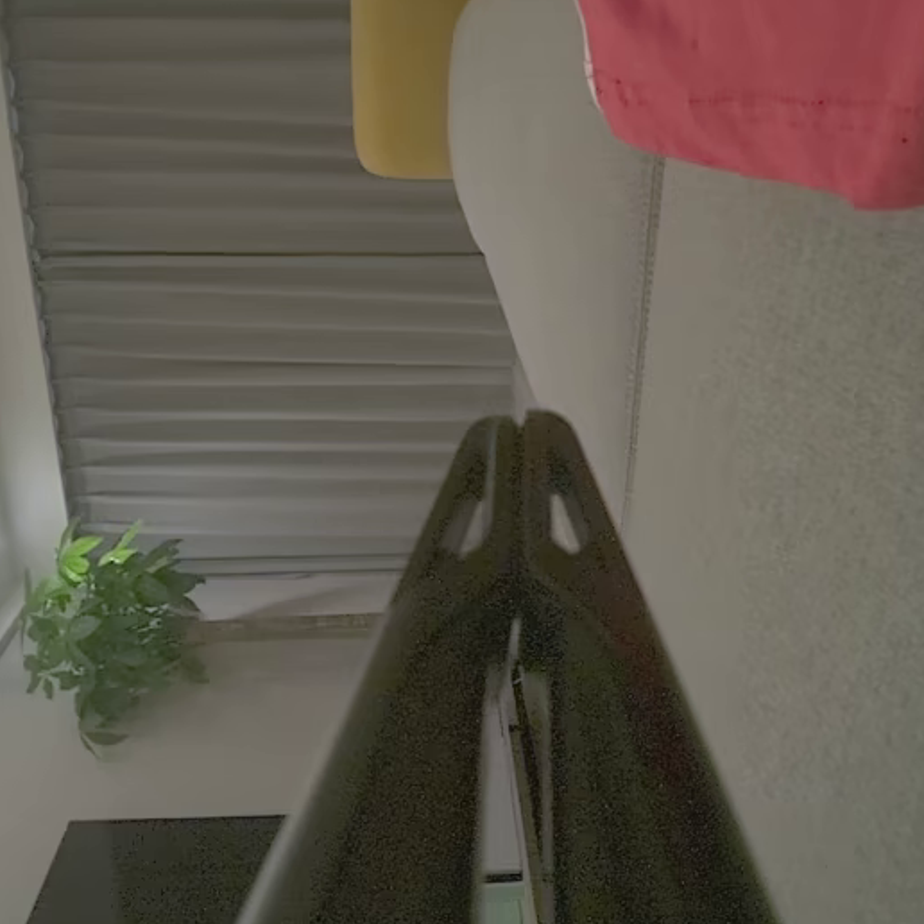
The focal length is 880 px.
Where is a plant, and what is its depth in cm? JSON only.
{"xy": [108, 607], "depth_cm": 353.4}
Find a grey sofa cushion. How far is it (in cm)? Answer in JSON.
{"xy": [554, 187], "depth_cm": 74.5}
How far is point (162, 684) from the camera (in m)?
3.49
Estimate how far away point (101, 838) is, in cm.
281.8
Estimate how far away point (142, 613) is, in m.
3.59
